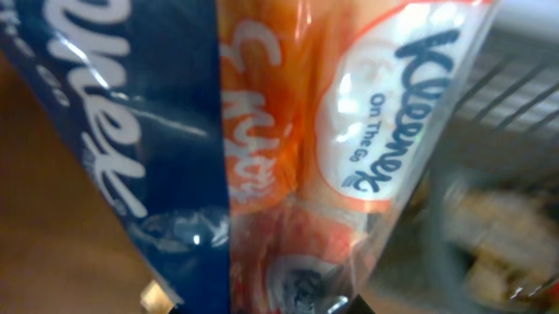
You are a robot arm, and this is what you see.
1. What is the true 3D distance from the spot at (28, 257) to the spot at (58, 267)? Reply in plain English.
Roughly 1.7 inches in a straight line.
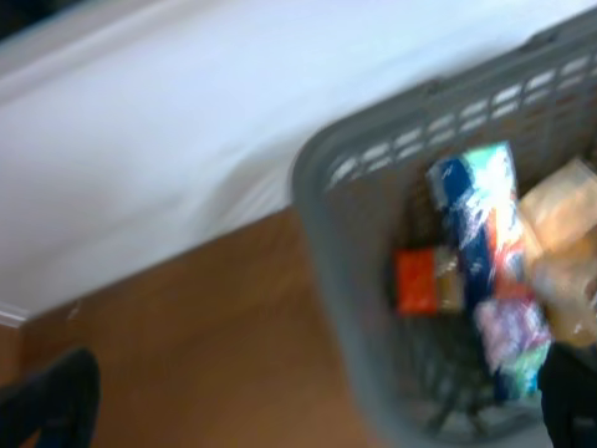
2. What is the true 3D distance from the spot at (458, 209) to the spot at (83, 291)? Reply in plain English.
Roughly 26.8 inches in a straight line.
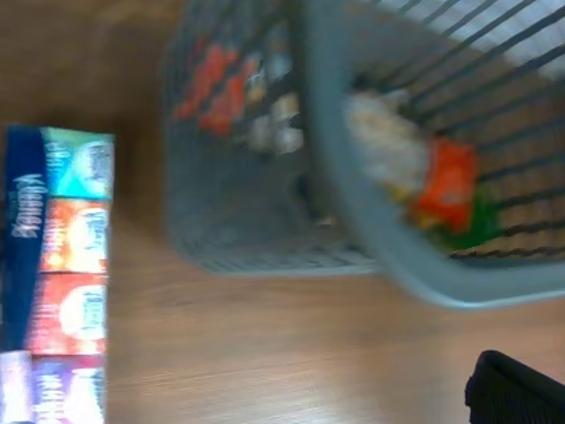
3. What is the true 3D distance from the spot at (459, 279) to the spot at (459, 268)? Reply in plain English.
Roughly 0.2 inches in a straight line.
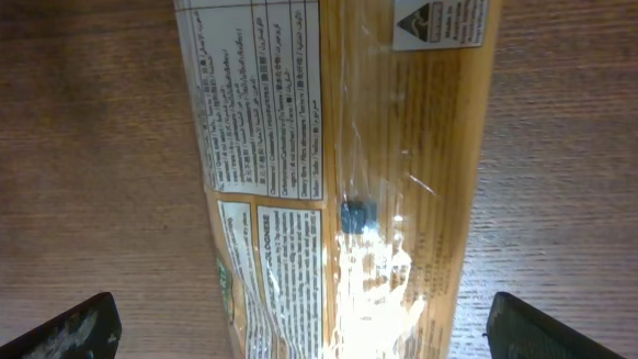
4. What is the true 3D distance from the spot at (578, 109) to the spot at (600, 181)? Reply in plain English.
Roughly 1.1 inches in a straight line.
